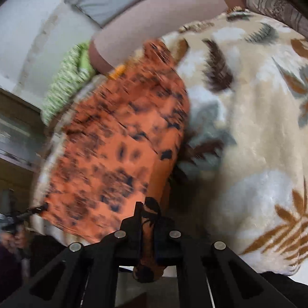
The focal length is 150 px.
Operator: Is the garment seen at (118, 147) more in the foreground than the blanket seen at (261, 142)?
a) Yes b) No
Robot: b) No
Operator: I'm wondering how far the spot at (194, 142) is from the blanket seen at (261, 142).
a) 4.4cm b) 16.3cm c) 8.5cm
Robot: c) 8.5cm
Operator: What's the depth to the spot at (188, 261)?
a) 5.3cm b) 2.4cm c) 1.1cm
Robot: a) 5.3cm
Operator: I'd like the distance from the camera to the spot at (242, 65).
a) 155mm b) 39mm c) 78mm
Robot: a) 155mm
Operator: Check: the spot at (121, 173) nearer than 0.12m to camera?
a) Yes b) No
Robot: b) No
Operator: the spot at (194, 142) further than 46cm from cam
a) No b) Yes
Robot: a) No
